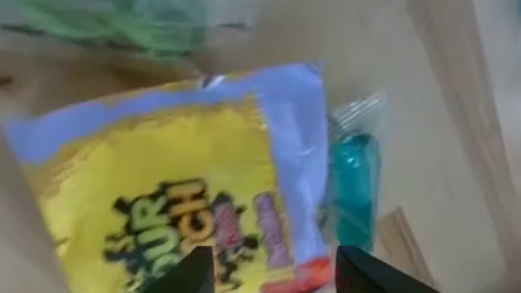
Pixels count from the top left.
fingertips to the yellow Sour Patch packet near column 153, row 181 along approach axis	0.9 cm
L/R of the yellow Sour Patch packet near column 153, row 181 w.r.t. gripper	left
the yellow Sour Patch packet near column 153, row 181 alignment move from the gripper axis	left by 3.5 cm; up by 2.1 cm
